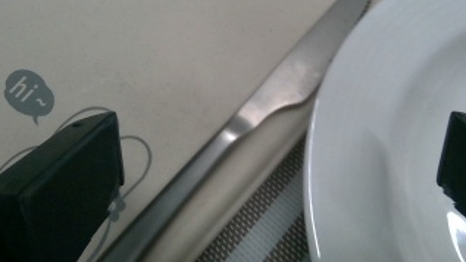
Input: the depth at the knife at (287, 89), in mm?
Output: About 149 millimetres
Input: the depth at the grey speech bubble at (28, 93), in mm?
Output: About 154 millimetres
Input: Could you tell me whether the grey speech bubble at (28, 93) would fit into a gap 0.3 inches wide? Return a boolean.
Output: False
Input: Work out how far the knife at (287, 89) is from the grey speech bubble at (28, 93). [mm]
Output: About 125 millimetres
